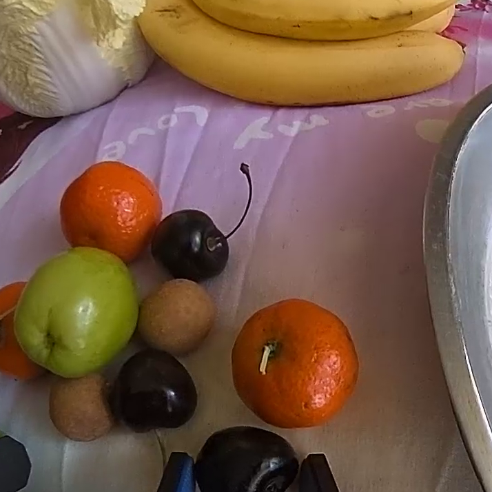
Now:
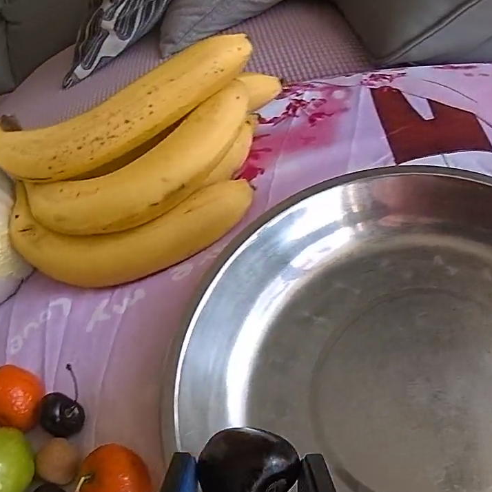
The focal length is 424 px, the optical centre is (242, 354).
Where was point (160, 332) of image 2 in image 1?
[356, 168]
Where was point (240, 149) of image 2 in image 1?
[449, 12]
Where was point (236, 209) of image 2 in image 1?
[447, 66]
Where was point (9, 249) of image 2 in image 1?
[134, 31]
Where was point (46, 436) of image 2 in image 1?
[162, 275]
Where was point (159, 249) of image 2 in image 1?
[356, 74]
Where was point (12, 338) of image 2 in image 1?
[108, 144]
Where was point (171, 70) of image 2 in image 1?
out of view
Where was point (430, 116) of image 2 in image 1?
out of view
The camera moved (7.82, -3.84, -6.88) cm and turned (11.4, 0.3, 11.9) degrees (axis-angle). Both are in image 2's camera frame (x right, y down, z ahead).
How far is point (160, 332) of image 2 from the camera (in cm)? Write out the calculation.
In image 1: (356, 168)
Lens distortion: too large to triangulate
Estimated depth ≈ 23.5 cm
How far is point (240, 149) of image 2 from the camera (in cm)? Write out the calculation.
In image 1: (449, 12)
Lens distortion: too large to triangulate
Estimated depth ≈ 26.8 cm
